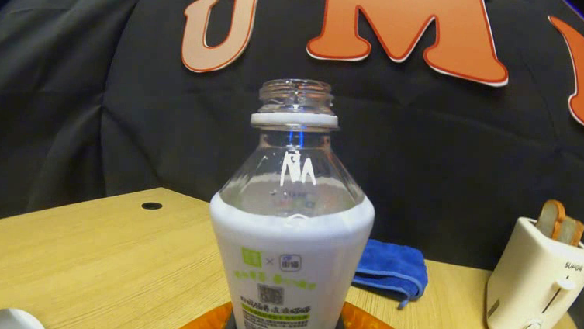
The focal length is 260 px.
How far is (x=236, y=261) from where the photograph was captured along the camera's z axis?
0.235ft

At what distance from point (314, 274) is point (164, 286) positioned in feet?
1.013

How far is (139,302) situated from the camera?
0.224 meters

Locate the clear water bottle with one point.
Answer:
[285,275]

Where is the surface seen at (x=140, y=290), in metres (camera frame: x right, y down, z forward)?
(-0.206, 0.186, 0.248)

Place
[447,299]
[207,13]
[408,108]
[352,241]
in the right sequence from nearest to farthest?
[352,241] → [447,299] → [408,108] → [207,13]

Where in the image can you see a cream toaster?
(535, 290)

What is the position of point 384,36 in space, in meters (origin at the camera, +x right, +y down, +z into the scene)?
(0.167, -0.269, 0.376)

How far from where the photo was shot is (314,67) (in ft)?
1.478

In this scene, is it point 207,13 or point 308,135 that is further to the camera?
point 207,13

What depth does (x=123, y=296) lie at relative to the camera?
226 millimetres

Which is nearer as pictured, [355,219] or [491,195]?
[355,219]

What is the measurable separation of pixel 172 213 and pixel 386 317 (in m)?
0.510

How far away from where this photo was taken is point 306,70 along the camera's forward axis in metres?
0.459

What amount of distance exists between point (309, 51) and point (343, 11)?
0.423 ft

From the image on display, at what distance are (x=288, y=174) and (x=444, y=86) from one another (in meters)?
0.406

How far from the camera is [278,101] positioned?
8.4cm

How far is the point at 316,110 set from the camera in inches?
3.25

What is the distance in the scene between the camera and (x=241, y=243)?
0.223 feet
